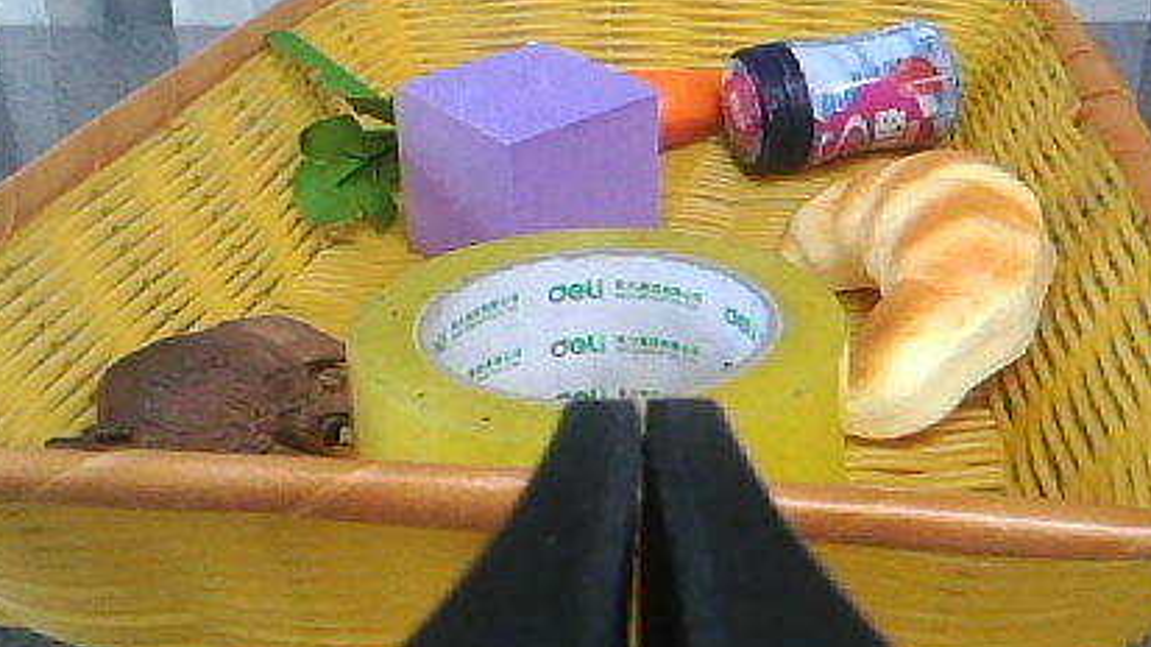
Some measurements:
When passing the croissant over to the purple cube located at <528, 138>, does the object travel rightward in the photo?
Answer:
no
Which would a tape measure from the camera show a smaller reading for, the croissant or the carrot?
Answer:
the croissant
If this photo were rotated 90 degrees counterclockwise, would the croissant end up below or above the carrot?
Answer:
above
To push the small bottle located at <806, 101> closer to the tape, which way in the camera image should the gripper shove it, right or left?
Answer:
left
Of the small bottle located at <806, 101> or the purple cube located at <528, 138>, which would a right-moving sweep hit last?
Answer:
the small bottle
